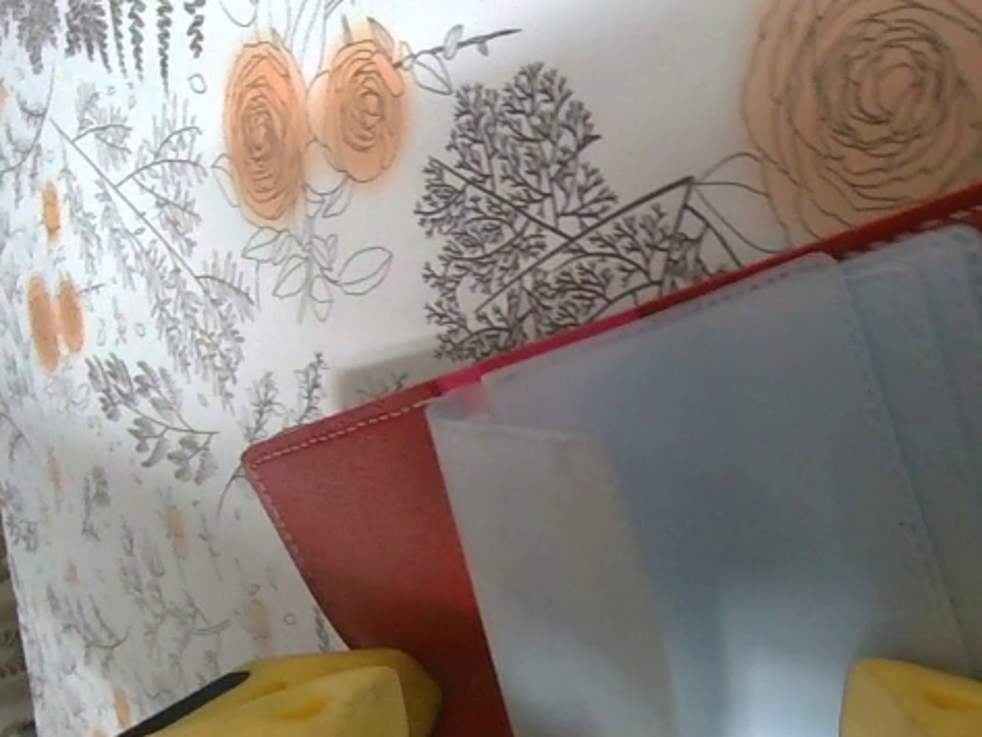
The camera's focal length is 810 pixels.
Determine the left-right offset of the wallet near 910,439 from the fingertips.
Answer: right: 1.2 in
